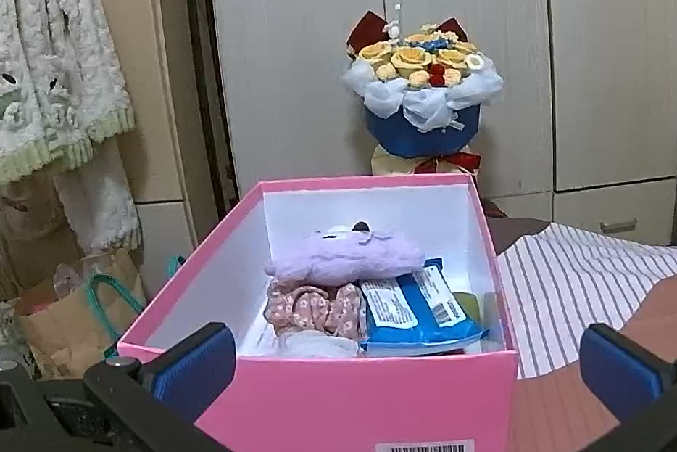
(1) Relative to the photo, should the purple plush be pushed down or up so it arrives at the pink box seen at (x=293, y=417)?
A. down
B. up
Solution: A
(2) Suppose the purple plush doesn't move. Would the pink box seen at (x=293, y=417) have to travel farther from the camera or closer to the camera to reach it?
A. farther
B. closer
Solution: A
(3) In the robot's view, is the purple plush narrower than 0.021 m?
A. Yes
B. No
Solution: B
